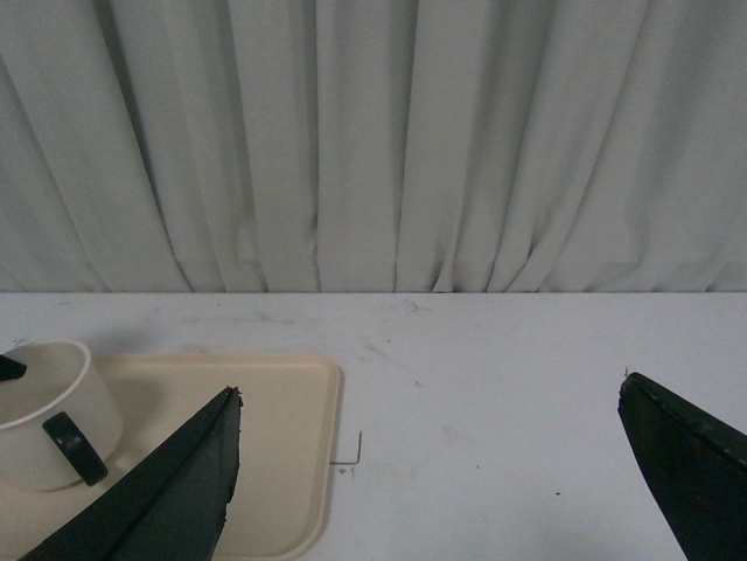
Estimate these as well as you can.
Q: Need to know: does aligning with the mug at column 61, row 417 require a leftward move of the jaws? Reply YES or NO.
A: YES
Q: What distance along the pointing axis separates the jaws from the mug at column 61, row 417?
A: 15.9 centimetres
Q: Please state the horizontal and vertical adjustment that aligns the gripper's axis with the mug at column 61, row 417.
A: left by 23.1 centimetres, down by 17.4 centimetres
